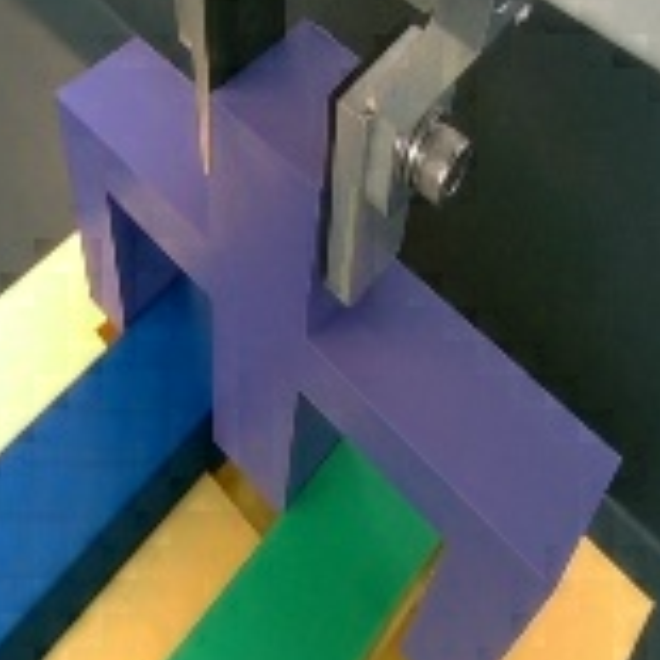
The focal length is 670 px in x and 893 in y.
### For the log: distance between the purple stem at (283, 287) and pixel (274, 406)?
about 3.5cm

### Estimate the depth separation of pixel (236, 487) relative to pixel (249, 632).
about 5.8cm

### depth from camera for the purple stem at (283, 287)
about 15.0cm

